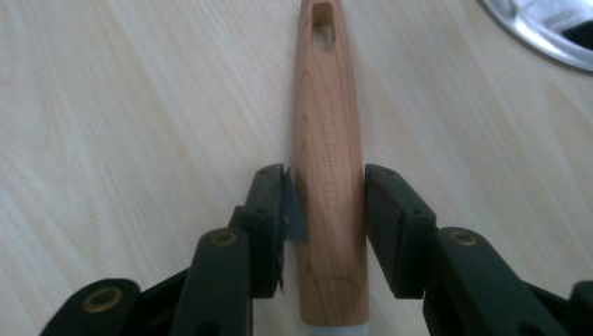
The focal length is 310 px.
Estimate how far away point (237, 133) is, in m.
0.119
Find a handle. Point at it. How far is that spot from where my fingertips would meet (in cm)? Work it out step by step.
Where the fingertips would meet: at (320, 185), depth ≈ 11.2 cm
Handle: at (327, 164), depth ≈ 8.6 cm
Ahead = object depth - fingertip depth = 8.6 - 11.2 = -2.6 cm
Right of the fingertips ≈ 0.0 cm
Down from the fingertips ≈ -0.7 cm
Straight-line distance = √(ahead² + right² + down²) = √((-2.6)² + 0.0² + (-0.7)²) = 2.7 cm
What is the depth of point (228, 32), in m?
0.123
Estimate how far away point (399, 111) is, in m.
0.124
